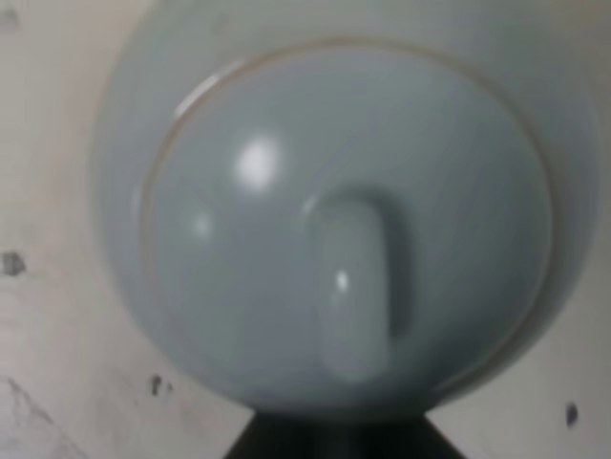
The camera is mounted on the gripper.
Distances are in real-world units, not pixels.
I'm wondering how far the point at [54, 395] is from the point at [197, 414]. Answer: ~63 millimetres
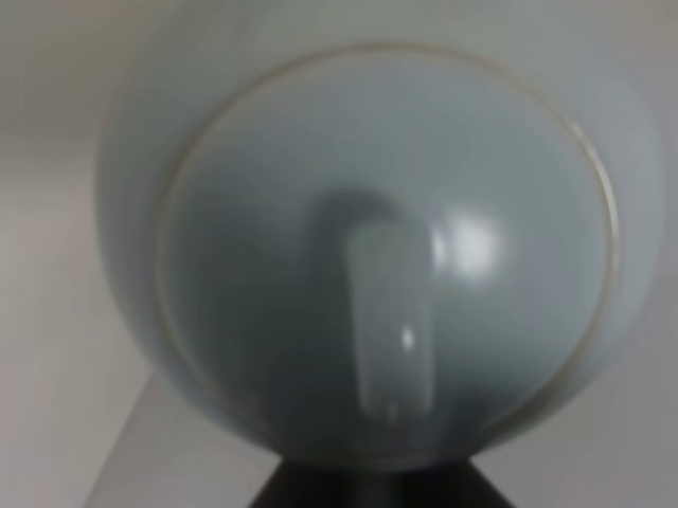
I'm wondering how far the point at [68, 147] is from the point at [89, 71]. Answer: ~27 millimetres
